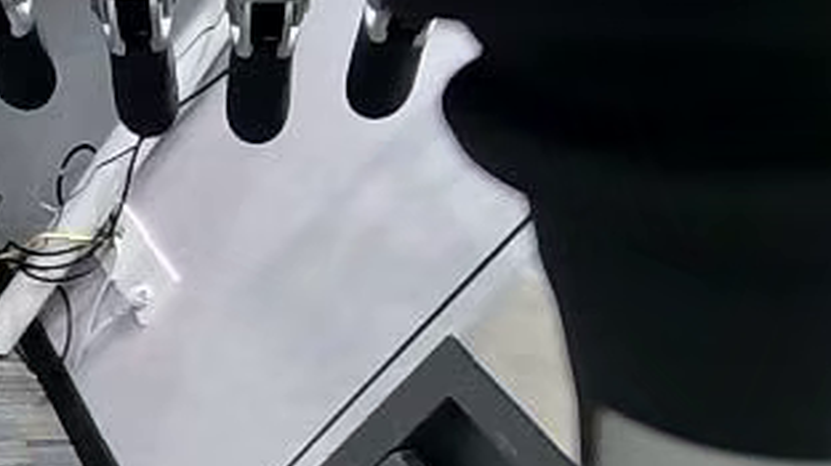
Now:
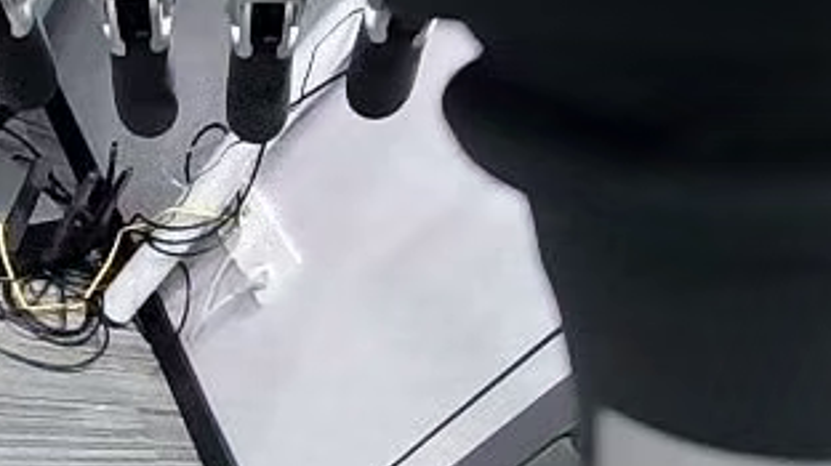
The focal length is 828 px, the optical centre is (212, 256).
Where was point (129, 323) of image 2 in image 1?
[10, 354]
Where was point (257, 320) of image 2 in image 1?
[139, 341]
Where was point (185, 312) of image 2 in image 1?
[67, 338]
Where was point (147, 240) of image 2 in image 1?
[22, 268]
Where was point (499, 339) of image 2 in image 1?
[375, 343]
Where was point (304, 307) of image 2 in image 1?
[186, 324]
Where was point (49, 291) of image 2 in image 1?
out of view
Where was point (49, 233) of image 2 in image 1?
out of view
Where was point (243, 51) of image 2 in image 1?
on the gripper
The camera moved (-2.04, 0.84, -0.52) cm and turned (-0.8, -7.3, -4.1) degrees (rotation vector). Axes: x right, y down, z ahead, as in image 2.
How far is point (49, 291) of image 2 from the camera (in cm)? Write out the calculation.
In image 1: out of view, so can't triangulate
Estimated depth ~ 112.3 cm
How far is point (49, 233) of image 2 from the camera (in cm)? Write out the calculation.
In image 1: out of view, so can't triangulate
Estimated depth ~ 111.6 cm
